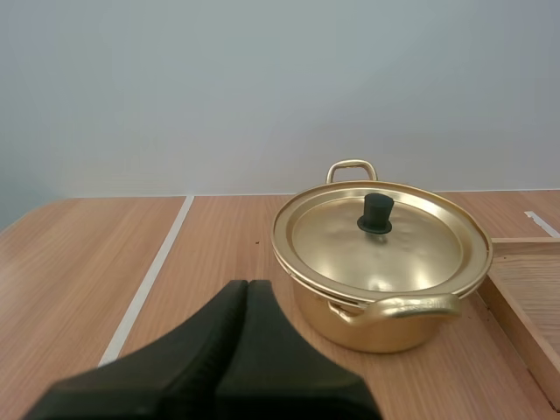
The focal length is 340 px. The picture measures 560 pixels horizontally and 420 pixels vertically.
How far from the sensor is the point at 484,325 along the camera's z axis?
277 millimetres

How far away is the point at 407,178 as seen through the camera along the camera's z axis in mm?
472

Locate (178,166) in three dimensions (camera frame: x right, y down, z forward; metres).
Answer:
(-0.148, -0.058, 0.466)

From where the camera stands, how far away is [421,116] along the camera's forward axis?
1.394 ft

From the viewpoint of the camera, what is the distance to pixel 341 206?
0.314m

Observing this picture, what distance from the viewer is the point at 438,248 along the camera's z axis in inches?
9.90

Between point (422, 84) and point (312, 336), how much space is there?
0.316m

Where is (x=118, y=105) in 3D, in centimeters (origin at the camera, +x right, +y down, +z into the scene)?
(-20.9, -12.9, 42.1)

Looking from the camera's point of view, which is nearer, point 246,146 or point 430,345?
point 430,345

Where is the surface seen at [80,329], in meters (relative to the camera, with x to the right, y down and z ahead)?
(-0.173, 0.101, 0.283)

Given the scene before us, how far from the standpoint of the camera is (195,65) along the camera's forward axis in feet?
1.293

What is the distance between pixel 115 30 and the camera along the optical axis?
1.230 feet

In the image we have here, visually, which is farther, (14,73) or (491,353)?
(14,73)

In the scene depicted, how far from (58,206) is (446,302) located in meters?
0.500

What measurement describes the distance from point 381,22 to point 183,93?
24.2cm

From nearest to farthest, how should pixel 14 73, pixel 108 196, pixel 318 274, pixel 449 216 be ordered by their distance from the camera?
pixel 318 274 → pixel 449 216 → pixel 14 73 → pixel 108 196

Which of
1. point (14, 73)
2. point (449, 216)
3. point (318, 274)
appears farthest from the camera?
point (14, 73)

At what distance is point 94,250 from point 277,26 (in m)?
0.322

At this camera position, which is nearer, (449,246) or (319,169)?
(449,246)

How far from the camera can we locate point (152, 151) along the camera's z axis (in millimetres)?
455

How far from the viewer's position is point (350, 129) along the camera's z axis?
1.426 feet

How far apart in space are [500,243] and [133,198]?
18.11 inches

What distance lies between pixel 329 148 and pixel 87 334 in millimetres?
335
